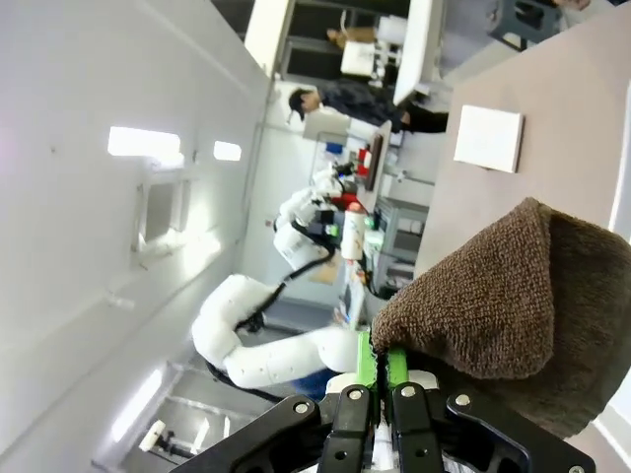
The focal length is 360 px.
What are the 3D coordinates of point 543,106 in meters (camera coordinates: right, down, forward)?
(0.365, -0.219, 0.449)

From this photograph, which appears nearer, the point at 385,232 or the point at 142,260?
the point at 385,232

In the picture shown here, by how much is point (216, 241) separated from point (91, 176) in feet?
8.38

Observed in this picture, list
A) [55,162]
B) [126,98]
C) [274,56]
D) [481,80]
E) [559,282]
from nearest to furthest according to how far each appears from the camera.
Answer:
[559,282], [481,80], [55,162], [126,98], [274,56]

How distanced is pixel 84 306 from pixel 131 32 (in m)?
1.81

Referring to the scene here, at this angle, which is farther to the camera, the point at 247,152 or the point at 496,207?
the point at 247,152

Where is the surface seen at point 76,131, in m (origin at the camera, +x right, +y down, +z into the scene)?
(-1.294, -0.640, 1.632)

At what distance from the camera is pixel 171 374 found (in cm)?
348.7

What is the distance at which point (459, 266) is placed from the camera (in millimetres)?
116

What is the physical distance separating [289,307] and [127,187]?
3.68m

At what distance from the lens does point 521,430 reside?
0.07 meters

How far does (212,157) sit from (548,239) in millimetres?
3980

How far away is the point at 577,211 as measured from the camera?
357 mm

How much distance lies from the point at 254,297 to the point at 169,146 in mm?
2275

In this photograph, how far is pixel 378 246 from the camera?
2.24 m

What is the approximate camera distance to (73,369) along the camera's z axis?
1892 mm

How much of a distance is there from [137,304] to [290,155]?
3.52 m

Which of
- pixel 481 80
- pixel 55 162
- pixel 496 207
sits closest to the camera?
pixel 496 207

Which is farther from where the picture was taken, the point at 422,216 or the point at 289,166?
the point at 289,166

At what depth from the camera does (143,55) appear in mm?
2053

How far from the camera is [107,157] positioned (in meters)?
1.99

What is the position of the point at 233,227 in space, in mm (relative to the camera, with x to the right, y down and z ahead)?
(-1081, -281, 4978)

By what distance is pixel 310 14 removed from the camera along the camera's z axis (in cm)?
487.7
